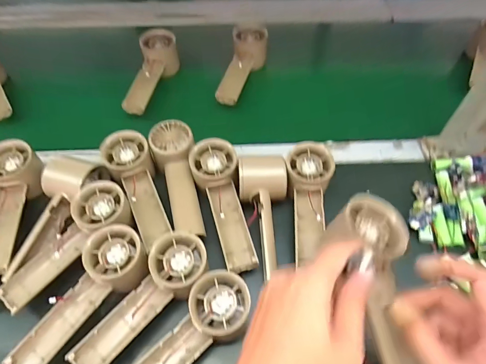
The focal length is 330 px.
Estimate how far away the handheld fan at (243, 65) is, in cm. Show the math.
Edges: (254, 26), (231, 105)
Actual size ≈ 13.2 cm
Size in pixels = sqrt((254 - 231)^2 + (105 - 26)^2) = 82 px
Depth = focal length * actual size / size in pixels = 330 * 13.2 / 82 = 53.1 cm
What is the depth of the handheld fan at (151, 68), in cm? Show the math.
Edges: (163, 28), (140, 115)
Actual size ≈ 14.2 cm
Size in pixels = sqrt((163 - 140)^2 + (115 - 28)^2) = 90 px
Depth = focal length * actual size / size in pixels = 330 * 14.2 / 90 = 52.1 cm
